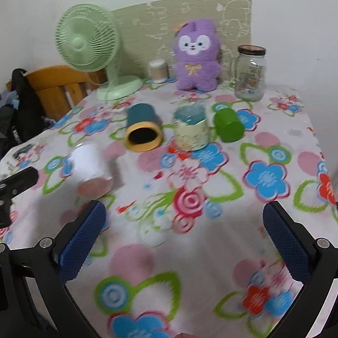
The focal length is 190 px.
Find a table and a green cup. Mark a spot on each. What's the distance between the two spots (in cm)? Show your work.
Table: pixel (203, 246), depth ≈ 21.4 cm
Green cup: pixel (228, 126), depth ≈ 33.2 cm
Difference in the image plane ≈ 17.1 cm
Depth difference = 33.2 - 21.4 = 11.8 cm
Distance = sqrt(difference in the image plane^2 + depth difference^2) = sqrt(17.1^2 + 11.8^2) = 20.8 cm
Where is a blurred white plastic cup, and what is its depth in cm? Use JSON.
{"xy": [88, 167], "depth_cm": 24.8}
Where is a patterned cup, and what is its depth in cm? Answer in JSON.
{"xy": [191, 129], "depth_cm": 31.0}
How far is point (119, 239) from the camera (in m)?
0.23
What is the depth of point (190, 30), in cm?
48.0
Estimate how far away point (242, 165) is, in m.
0.31
